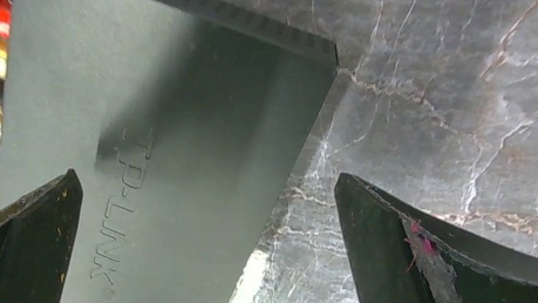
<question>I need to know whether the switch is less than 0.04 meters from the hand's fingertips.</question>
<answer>yes</answer>
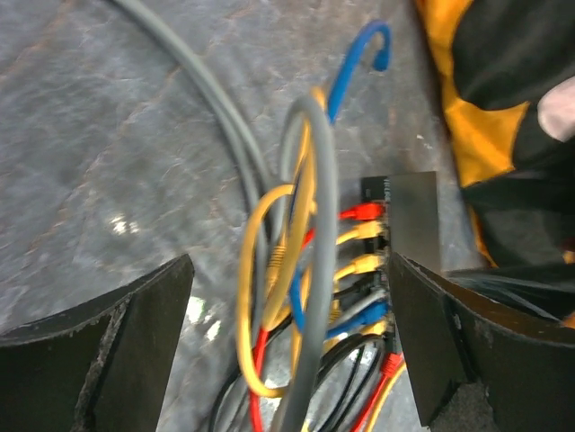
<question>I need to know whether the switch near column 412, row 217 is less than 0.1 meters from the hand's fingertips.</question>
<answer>no</answer>
